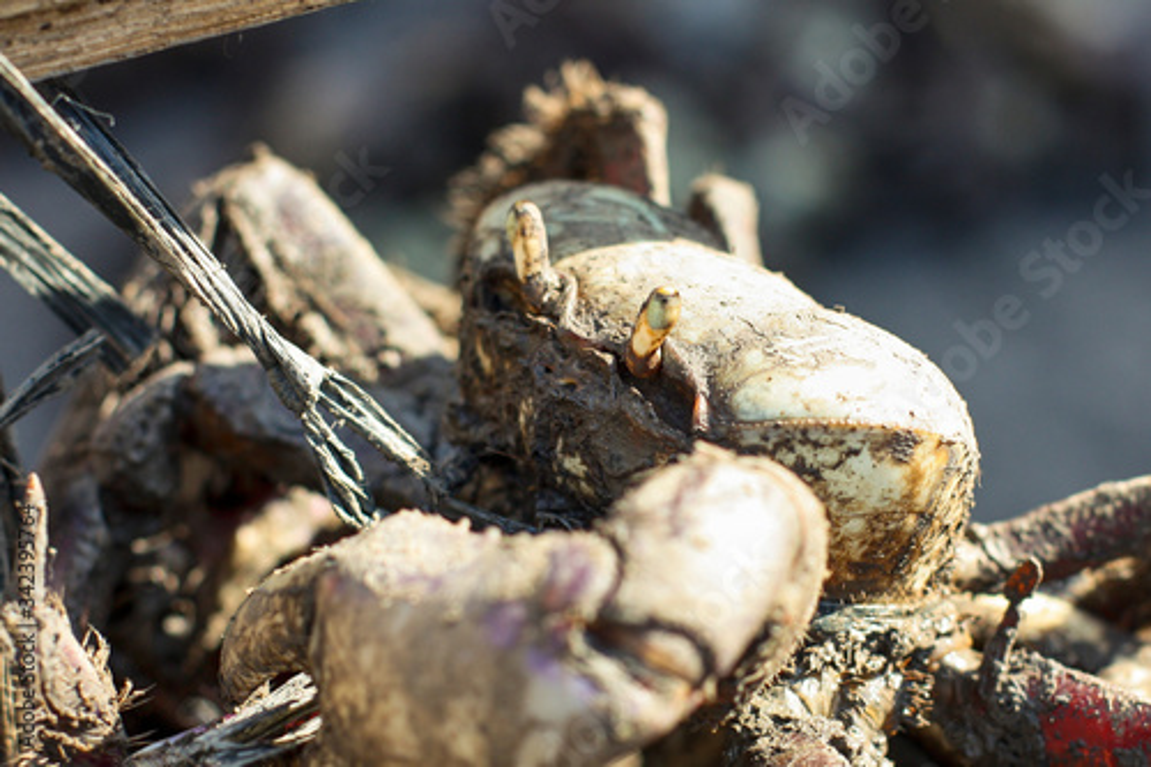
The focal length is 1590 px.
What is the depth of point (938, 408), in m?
0.188
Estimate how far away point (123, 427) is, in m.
0.277
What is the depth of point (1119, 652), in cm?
25.9
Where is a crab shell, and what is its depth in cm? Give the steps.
Position in the image: (714, 381)
Opposite edges: (466, 270), (967, 496)
Apparent span = sqrt((967 - 466)^2 + (496 - 270)^2) = 550 px
Real span: about 6.8 cm
Distance = focal length * real span / apparent span = 1590 * 6.8 / 550 = 19.7 cm
